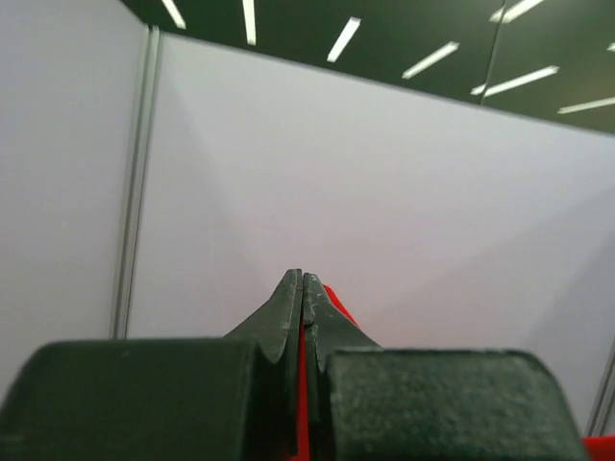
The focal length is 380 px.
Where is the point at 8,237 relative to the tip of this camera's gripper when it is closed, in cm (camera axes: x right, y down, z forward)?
(-34.4, -1.5, 27.6)

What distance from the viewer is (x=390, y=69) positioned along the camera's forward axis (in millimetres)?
2246

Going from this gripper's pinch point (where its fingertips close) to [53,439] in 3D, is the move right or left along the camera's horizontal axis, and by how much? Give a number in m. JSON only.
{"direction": "left", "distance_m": 0.018}

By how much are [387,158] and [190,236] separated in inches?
17.53

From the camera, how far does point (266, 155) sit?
0.767 metres

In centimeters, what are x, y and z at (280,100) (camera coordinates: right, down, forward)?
(-5.8, -26.9, 75.1)

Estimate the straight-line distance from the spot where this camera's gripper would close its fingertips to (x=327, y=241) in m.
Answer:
0.664

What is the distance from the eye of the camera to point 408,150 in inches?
31.30

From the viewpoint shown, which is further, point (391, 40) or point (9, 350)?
point (391, 40)

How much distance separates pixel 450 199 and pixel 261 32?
183.8 cm

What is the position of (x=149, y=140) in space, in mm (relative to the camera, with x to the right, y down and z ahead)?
(-316, -185, 739)

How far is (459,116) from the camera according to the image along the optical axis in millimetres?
793

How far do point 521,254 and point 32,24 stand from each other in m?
0.965

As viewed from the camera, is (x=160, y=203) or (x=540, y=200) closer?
(x=160, y=203)

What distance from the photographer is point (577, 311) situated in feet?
2.962

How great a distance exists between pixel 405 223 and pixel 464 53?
75.16 inches

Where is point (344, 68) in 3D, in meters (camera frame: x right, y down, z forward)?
(0.213, -0.989, 2.230)

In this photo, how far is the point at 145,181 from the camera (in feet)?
2.465

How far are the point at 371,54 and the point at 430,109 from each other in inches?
64.95

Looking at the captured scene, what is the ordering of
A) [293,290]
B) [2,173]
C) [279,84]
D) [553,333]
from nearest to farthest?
[293,290] < [2,173] < [279,84] < [553,333]

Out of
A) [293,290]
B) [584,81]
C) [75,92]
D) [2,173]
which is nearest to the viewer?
[293,290]

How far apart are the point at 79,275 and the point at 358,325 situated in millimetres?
565

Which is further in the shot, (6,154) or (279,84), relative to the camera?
(279,84)

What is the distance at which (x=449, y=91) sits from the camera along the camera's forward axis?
230.6 cm

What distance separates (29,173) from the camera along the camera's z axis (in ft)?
1.472

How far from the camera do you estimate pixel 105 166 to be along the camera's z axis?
0.636 m

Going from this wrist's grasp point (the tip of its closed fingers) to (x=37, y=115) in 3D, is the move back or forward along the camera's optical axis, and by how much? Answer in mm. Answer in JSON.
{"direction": "forward", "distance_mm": 300}
